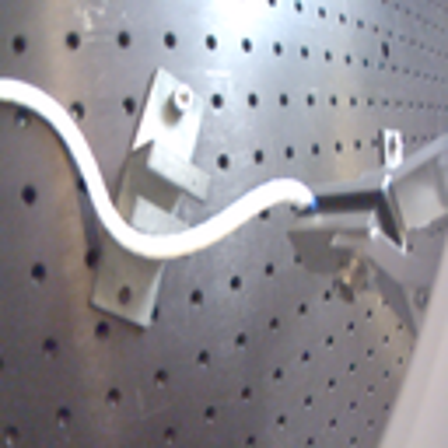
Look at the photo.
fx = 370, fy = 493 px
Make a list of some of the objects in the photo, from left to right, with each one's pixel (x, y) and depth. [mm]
1. white cable: [26, 96], 118 mm
2. metal bracket: [159, 169], 129 mm
3. metal bolt: [183, 96], 158 mm

